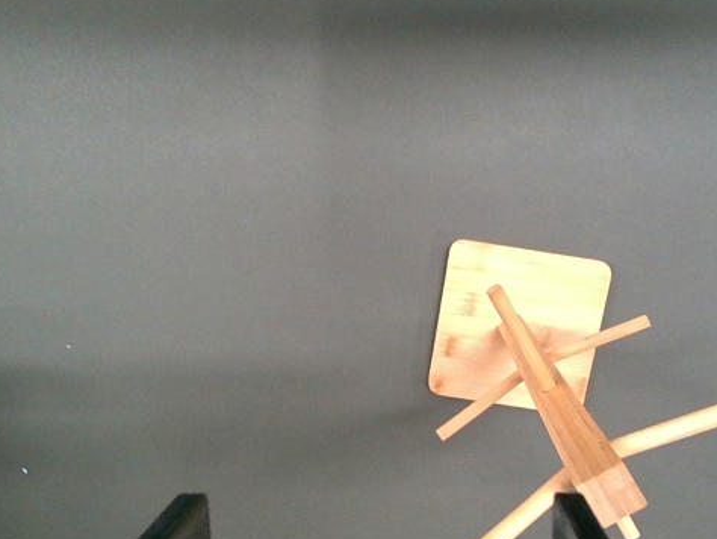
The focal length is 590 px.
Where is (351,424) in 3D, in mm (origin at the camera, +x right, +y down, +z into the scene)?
(-7, 166, 619)

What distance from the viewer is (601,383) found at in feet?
1.92

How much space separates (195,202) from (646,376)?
496 millimetres

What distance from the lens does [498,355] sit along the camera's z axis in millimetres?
583

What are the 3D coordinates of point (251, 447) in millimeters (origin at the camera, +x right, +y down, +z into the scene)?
(-115, 193, 634)

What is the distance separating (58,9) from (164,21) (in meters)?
0.10

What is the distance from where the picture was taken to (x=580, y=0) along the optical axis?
0.55 m

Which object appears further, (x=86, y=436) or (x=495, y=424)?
(x=86, y=436)

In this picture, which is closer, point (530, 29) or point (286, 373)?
point (530, 29)

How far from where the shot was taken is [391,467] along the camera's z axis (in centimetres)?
61.9

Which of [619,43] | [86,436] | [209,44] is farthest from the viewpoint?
[86,436]

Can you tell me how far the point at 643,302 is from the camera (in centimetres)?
57.1

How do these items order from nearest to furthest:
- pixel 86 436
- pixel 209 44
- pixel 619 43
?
pixel 619 43 < pixel 209 44 < pixel 86 436

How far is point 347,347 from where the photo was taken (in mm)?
610

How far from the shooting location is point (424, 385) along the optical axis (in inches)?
23.83

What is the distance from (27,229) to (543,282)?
1.742 feet

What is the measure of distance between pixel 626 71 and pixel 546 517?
1.525ft

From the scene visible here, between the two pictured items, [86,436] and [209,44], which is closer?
[209,44]

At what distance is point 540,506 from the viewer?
0.27m

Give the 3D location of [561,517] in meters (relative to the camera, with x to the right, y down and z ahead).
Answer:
(0.049, 0.060, 0.133)

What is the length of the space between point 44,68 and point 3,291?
0.23 m

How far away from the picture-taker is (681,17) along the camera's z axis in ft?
1.76

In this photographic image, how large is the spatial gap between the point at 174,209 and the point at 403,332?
0.26m
